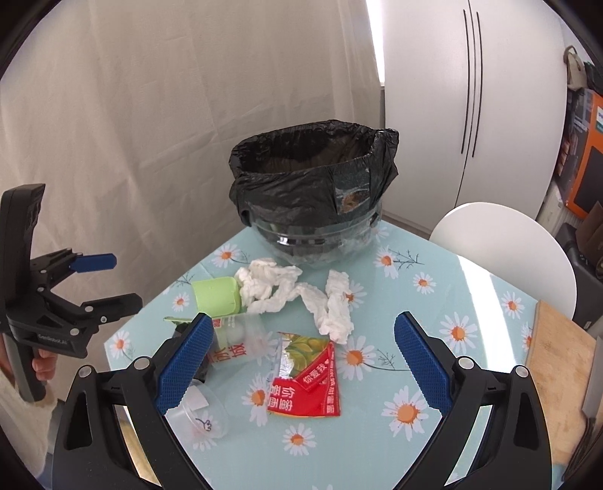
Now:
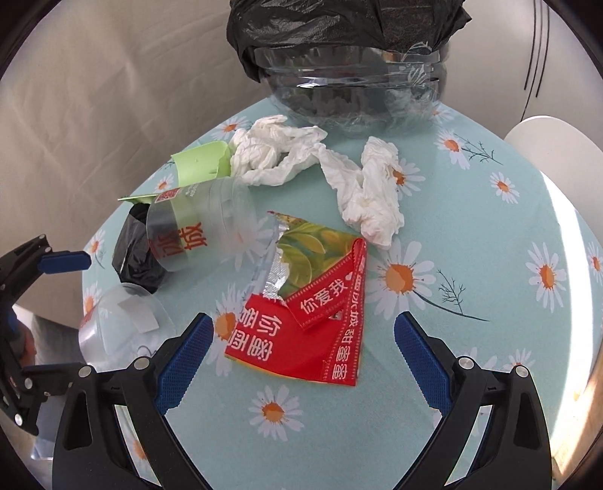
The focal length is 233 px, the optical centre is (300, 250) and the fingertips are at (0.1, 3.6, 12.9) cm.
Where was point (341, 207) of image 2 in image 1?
[317, 325]
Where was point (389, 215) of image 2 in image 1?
[344, 327]
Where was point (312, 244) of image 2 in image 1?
[304, 347]
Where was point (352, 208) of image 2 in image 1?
[324, 327]
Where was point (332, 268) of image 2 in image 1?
[317, 358]
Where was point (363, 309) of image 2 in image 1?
[336, 376]
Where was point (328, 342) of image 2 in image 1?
[321, 395]
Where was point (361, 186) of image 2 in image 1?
[327, 313]
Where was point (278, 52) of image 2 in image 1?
[270, 224]
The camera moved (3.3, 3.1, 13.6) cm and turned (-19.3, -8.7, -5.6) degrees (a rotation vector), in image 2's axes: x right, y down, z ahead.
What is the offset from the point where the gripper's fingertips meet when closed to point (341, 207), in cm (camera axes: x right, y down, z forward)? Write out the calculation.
In image 1: (317, 325)
Lens distortion: too large to triangulate
Depth by eye ≈ 17.2 cm
Right of the camera = (x − centre x) × depth / focal length = (341 − 300) × 17.2 / 233 = 3.0 cm
Down from the camera = (y − centre y) × depth / focal length = (207 − 250) × 17.2 / 233 = -3.2 cm
Offset = (right, down, depth) − fingertips = (3.0, -3.2, 17.2) − (0.1, 3.6, 12.9) = (2.9, -6.8, 4.3) cm
If I closed now, would that point be between the fingertips? no
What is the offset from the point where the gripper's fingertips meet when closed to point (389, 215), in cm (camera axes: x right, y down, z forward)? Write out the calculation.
In image 1: (344, 327)
Lens distortion: too large to triangulate
Depth by eye ≈ 14.7 cm
Right of the camera ≈ 6.0 cm
Down from the camera ≈ -2.4 cm
Offset = (right, down, depth) − fingertips = (6.0, -2.4, 14.7) − (0.1, 3.6, 12.9) = (5.9, -6.0, 1.8) cm
If I closed now, would that point be between the fingertips? no
